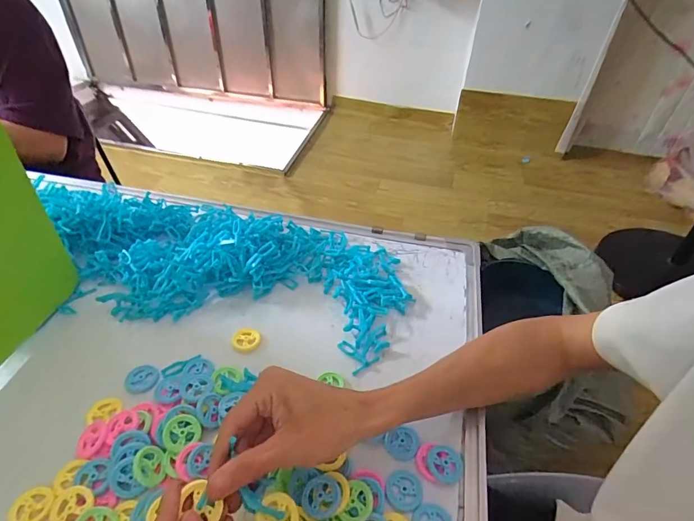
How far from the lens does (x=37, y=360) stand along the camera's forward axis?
41.3 cm

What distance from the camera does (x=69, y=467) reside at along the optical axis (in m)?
0.331

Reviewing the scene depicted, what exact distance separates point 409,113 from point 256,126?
2.822ft

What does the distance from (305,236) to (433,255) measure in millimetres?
176

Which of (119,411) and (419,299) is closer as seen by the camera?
(119,411)

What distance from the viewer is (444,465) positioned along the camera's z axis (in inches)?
13.34

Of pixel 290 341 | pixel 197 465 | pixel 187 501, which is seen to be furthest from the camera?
pixel 290 341

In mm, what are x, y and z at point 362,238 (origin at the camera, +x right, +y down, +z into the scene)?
(22, -31, 577)

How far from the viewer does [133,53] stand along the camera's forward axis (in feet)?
7.084

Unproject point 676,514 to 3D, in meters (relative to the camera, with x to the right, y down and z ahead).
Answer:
(0.223, 0.172, 0.276)

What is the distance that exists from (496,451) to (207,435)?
60.7 centimetres

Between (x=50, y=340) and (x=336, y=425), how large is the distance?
13.14 inches

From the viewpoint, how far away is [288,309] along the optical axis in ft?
1.549

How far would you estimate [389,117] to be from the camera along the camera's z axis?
1950mm

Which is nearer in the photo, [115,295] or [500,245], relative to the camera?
[115,295]

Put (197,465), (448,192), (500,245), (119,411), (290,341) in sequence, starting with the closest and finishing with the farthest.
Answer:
(197,465)
(119,411)
(290,341)
(500,245)
(448,192)

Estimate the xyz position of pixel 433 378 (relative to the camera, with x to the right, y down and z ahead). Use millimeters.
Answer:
(72, 97, 337)

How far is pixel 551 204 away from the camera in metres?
1.568

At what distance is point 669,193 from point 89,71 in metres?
2.885

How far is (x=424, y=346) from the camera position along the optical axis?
17.32 inches

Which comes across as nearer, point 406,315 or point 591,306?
point 406,315

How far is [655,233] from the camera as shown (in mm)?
1400

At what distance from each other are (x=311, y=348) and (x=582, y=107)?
170.1cm
